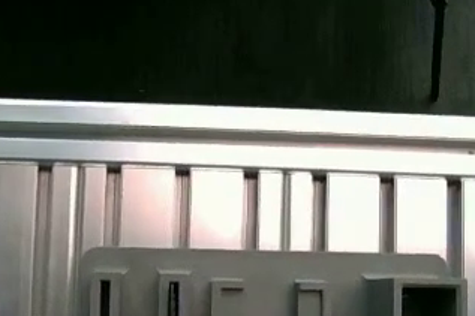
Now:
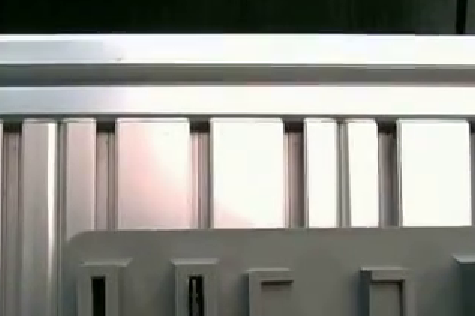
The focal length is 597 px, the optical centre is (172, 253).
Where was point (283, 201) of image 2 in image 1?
[241, 228]
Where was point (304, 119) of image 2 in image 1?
[259, 170]
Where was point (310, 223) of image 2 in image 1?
[260, 246]
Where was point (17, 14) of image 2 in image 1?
[31, 39]
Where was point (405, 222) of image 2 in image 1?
[330, 247]
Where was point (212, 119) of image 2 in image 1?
[191, 167]
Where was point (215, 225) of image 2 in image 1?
[190, 245]
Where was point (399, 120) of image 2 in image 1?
[328, 173]
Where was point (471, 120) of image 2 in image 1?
[381, 175]
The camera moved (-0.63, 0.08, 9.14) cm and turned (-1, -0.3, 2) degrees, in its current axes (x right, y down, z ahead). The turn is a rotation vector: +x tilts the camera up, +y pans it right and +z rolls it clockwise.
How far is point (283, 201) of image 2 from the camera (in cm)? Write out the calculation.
In image 1: (241, 228)
Lens distortion: small
Corrected for the turn = (241, 228) rotated by (1, 0.3, -2) degrees = (243, 215)
Shift in x = 243 - 283 = -40 px
Pixels from centre = 243 - 172 = 71 px
Depth = (focal length * move right - pixels from centre * move ahead) / shift = (597 * (-0.63) - 71 * 9.14) / (-40) = (-376.11 - 648.94) / (-40) = -1025.05 / (-40) = 25.6 cm
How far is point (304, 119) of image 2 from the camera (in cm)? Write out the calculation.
In image 1: (259, 170)
Lens distortion: small
Corrected for the turn = (259, 170) rotated by (1, 0.3, -2) degrees = (259, 156)
Shift in x = 259 - 304 = -45 px
Pixels from centre = 259 - 172 = 87 px
Depth = (focal length * move right - pixels from centre * move ahead) / shift = (597 * (-0.63) - 87 * 9.14) / (-45) = (-376.11 - 795.18) / (-45) = -1171.29 / (-45) = 26.0 cm
